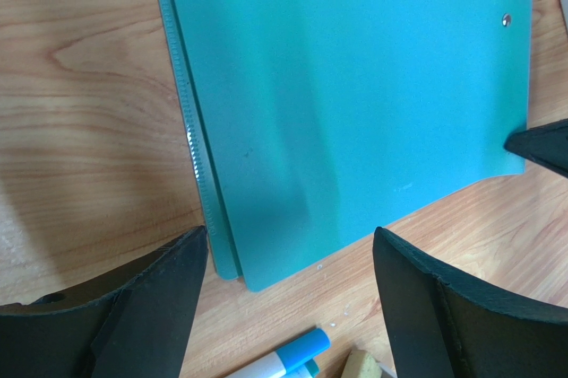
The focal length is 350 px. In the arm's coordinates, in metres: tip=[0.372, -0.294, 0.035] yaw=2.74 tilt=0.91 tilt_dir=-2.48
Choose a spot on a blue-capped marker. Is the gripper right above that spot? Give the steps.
Blue-capped marker: at (277, 361)
Going straight down, the gripper lands at: (264, 228)
Offset right in the picture ≈ 0.006 m
Offset up in the picture ≈ -0.071 m
Picture right, in the arm's axes = (cos(yaw), sin(yaw)) = (cos(2.74), sin(2.74)) = (-0.920, 0.391)
Picture up, in the arm's axes = (-sin(yaw), cos(yaw)) = (-0.391, -0.920)
Move = offset right × picture right + offset up × picture up = 0.006 × (-0.920, 0.391) + (-0.071) × (-0.391, -0.920) = (0.022, 0.068) m
Target = tip + move = (0.372, -0.294) + (0.022, 0.068) = (0.394, -0.226) m
Distance to move = √(0.022² + 0.068²) = 0.071 m
Lined up (within 0.02 m)? 0.071 ≥ 0.02, so no
